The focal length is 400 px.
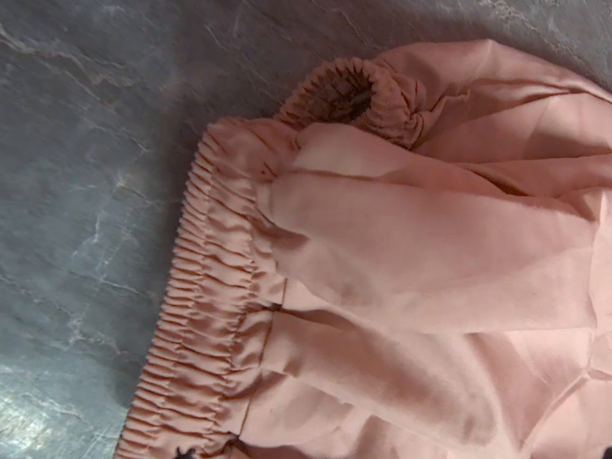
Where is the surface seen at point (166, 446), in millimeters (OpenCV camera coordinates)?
(-47, 73, 157)

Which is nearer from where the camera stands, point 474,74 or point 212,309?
point 212,309

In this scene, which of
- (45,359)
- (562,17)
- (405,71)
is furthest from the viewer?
(562,17)

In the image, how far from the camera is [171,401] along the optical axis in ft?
0.518

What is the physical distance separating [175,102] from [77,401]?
0.389 ft

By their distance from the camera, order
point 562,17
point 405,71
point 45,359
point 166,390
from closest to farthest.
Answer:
1. point 166,390
2. point 45,359
3. point 405,71
4. point 562,17

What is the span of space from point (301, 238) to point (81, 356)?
0.099 metres

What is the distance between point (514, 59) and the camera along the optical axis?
21.5 centimetres

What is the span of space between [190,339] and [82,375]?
0.054 metres

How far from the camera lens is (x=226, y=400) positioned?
0.525 ft

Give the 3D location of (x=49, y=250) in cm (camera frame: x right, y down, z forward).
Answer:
(-9.1, 0.8, 17.5)

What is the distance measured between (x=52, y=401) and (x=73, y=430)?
14 millimetres

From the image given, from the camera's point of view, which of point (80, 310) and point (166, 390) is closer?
point (166, 390)

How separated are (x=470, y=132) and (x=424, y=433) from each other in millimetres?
143

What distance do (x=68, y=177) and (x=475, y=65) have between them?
19.3 centimetres

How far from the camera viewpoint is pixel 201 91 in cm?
18.4

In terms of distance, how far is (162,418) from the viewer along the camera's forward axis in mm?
157

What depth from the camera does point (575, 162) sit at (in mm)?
203

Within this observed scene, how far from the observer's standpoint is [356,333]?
0.522 ft

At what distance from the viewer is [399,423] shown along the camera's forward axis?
15.7 cm

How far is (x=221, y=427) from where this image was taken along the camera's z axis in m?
0.160

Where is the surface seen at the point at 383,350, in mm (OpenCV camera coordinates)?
(32, 45, 158)

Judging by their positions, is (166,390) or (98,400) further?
(98,400)
